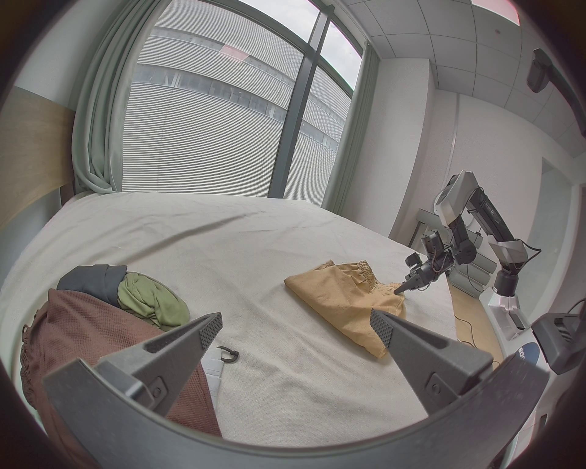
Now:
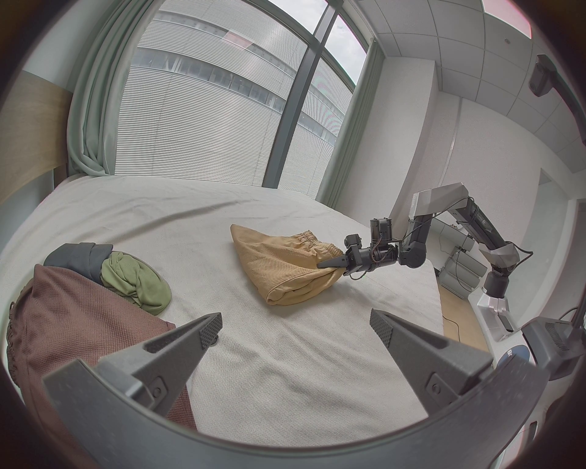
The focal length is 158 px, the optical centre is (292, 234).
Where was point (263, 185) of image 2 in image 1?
[268, 195]
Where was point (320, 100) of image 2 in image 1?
[319, 107]
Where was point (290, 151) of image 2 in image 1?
[293, 159]
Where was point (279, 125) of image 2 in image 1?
[281, 134]
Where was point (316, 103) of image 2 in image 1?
[315, 111]
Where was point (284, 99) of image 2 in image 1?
[284, 108]
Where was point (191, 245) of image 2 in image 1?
[205, 262]
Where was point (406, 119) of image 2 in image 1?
[405, 119]
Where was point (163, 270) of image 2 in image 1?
[179, 289]
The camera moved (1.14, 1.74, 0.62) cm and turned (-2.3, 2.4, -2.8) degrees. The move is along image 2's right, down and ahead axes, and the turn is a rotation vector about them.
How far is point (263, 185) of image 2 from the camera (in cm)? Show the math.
Match in image 1: (268, 195)
Lens distortion: small
Without the rotation = (268, 195) rotated by (2.3, -2.4, 2.8) degrees = (263, 187)
Shift in y = 187 - 185 = 2 px, too small to triangulate
Depth by eye ~ 152.9 cm
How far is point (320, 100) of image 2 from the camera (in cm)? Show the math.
Match in image 1: (319, 107)
Lens distortion: too large to triangulate
Depth by eye ~ 136.2 cm
